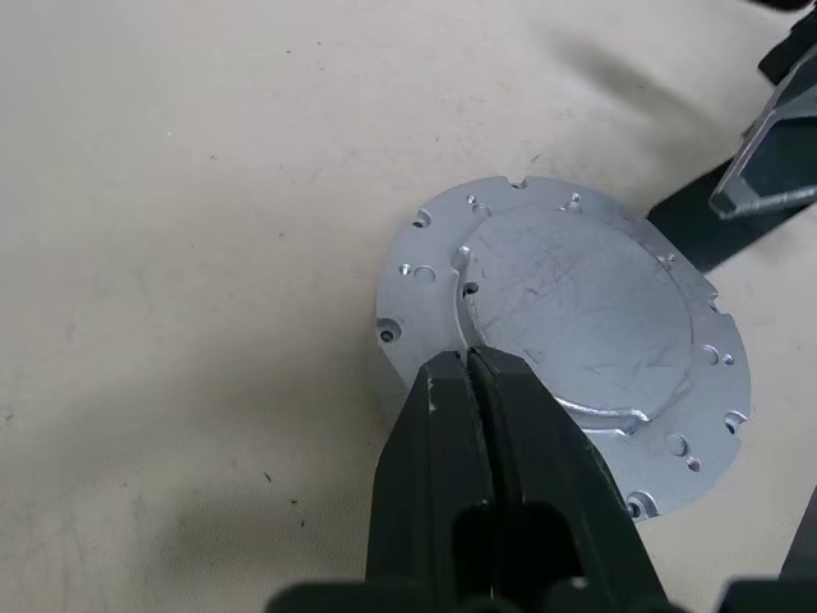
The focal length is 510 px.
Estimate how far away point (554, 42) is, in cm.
23.7
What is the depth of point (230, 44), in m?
0.181
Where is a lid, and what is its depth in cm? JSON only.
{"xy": [575, 307], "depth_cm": 12.0}
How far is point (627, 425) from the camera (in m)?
0.111
